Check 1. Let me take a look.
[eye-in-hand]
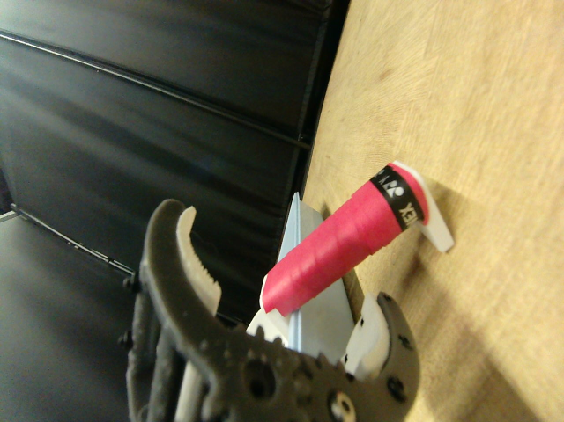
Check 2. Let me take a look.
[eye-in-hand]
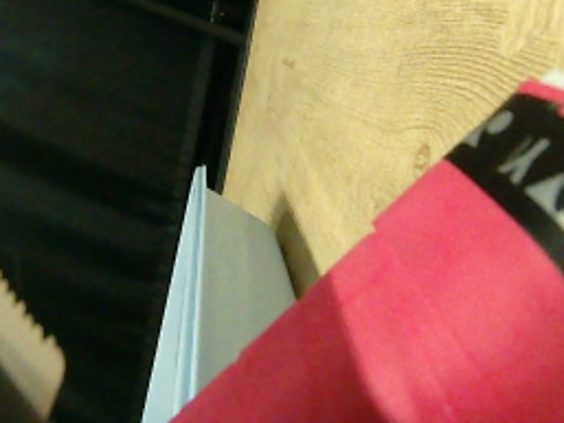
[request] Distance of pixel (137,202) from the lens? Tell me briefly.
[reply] Along the camera's viewing axis, pixel (137,202) is 74cm out.
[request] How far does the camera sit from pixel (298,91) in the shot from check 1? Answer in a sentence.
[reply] The range from the camera to pixel (298,91) in the shot from check 1 is 76cm.
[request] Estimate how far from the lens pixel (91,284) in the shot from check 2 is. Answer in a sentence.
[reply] Pixel (91,284) in the shot from check 2 lies at roughly 74cm from the camera.
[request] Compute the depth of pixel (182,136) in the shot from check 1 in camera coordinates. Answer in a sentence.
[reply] The camera depth at pixel (182,136) in the shot from check 1 is 78cm.
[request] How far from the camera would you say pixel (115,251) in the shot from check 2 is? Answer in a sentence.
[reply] The camera's distance to pixel (115,251) in the shot from check 2 comes out to 74cm.
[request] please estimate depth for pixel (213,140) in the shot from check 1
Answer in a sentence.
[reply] In camera coordinates, pixel (213,140) in the shot from check 1 has a depth of 78cm.
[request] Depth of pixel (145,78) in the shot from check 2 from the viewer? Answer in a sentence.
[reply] Seen from the camera, pixel (145,78) in the shot from check 2 lies at a depth of 71cm.
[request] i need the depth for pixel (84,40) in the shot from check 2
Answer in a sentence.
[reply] Pixel (84,40) in the shot from check 2 sits 69cm from the camera.
